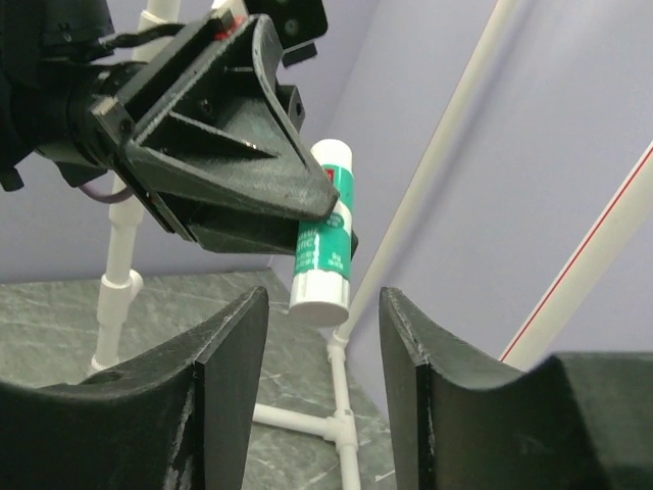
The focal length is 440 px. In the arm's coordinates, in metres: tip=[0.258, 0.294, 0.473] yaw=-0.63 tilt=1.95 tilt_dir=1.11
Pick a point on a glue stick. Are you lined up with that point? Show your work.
Glue stick: at (322, 255)
Going straight down, the gripper lands at: (323, 298)
Error right in the picture ≈ -0.006 m
Error up in the picture ≈ 0.004 m
Picture right, in the arm's axes = (cos(yaw), sin(yaw)) = (cos(-0.63), sin(-0.63)) = (0.808, -0.589)
Picture up, in the arm's axes = (-sin(yaw), cos(yaw)) = (0.589, 0.808)
Move = error right × picture right + error up × picture up = -0.006 × (0.808, -0.589) + 0.004 × (0.589, 0.808) = (-0.002, 0.007) m
New position = tip + move = (0.258, 0.294) + (-0.002, 0.007) = (0.256, 0.301) m
Length of the move = √((-0.002)² + 0.007²) = 0.007 m
Lined up (within 0.02 m)? 0.007 < 0.02, so yes
